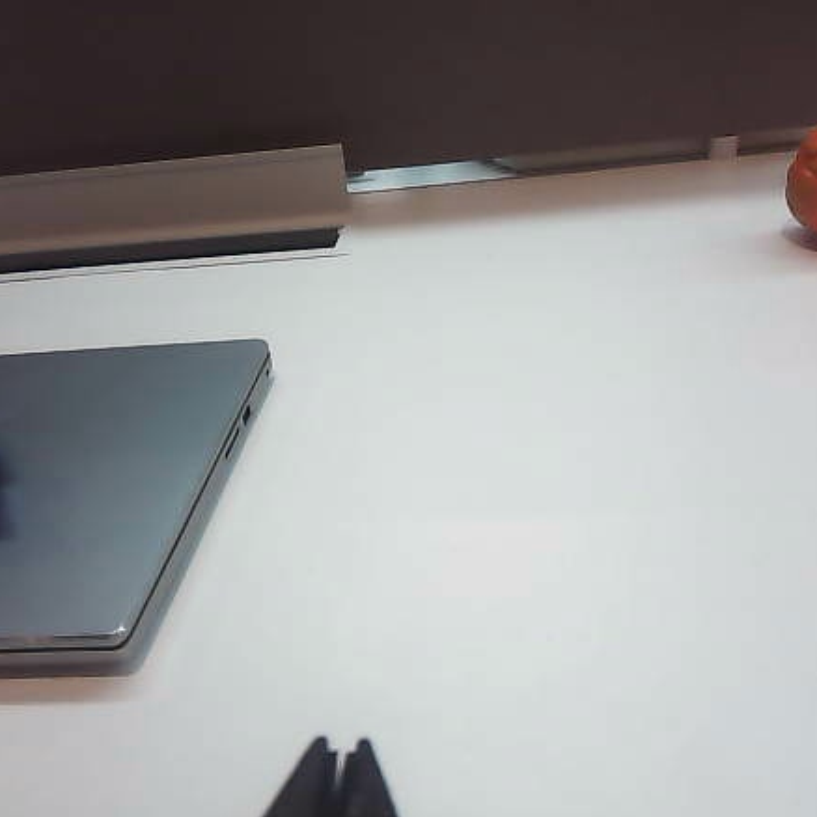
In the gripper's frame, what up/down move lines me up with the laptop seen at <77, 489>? 12.6 cm down
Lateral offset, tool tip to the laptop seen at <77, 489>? 14.5 cm left
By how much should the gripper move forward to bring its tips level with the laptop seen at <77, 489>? 23.7 cm
